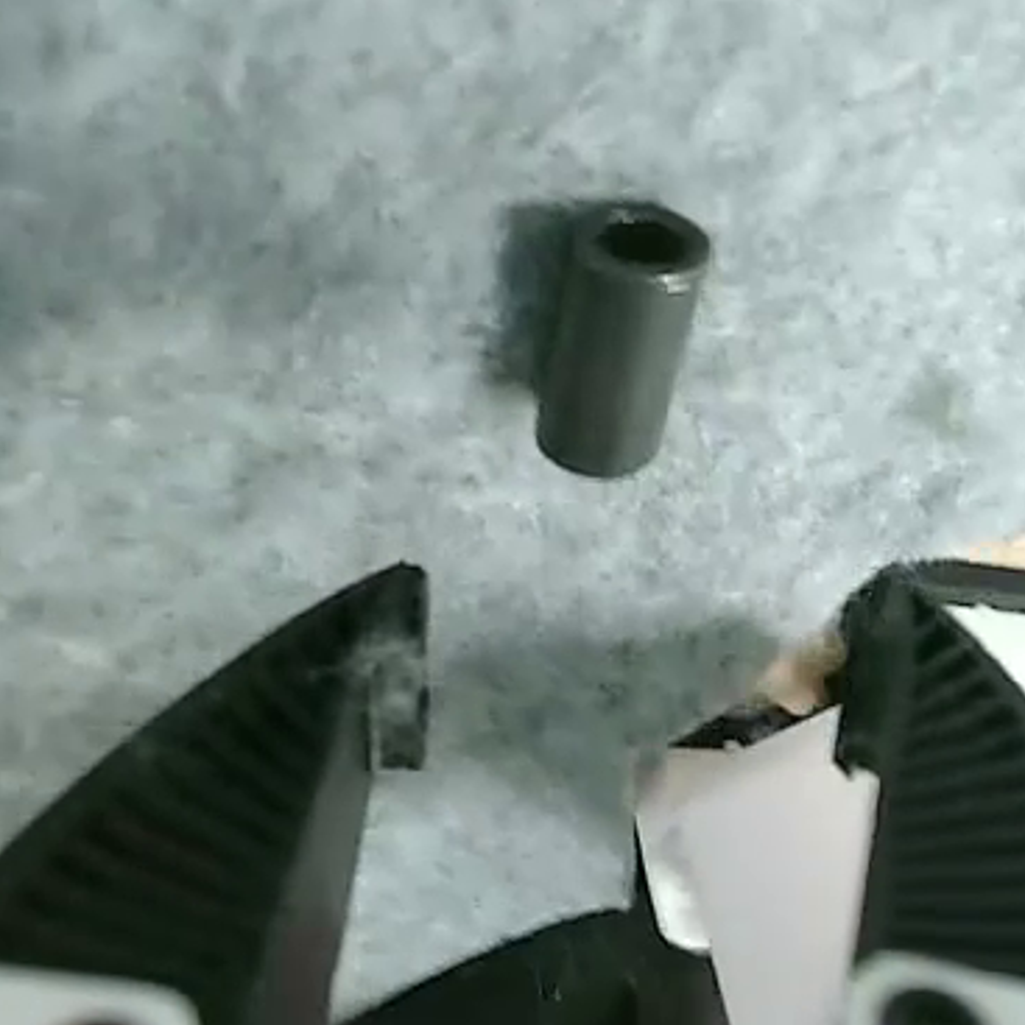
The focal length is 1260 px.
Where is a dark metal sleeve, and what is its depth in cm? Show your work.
Location: (640, 258)
Endpoints: (581, 473), (652, 206)
Size in the image = sqrt((652 - 581)^2 + (473 - 206)^2) = 276 px
Real size ≈ 3.7 cm
Distance from the camera = focal length * real size / size in the image = 1260 * 3.7 / 276 = 16.9 cm
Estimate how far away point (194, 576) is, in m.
0.19
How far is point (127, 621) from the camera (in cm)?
19.0
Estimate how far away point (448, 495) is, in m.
0.18
